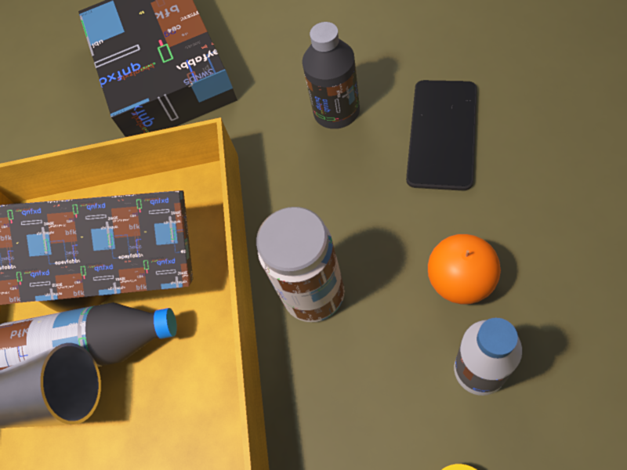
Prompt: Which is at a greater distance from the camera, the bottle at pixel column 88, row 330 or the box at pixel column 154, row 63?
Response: the box

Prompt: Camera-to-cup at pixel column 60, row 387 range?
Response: 566 mm

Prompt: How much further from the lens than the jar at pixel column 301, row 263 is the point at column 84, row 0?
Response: 409 mm

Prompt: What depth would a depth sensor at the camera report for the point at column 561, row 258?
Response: 591 mm

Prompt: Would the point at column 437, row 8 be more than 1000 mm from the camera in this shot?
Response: no

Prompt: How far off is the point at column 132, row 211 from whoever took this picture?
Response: 561 mm

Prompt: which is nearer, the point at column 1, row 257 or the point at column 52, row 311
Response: the point at column 1, row 257

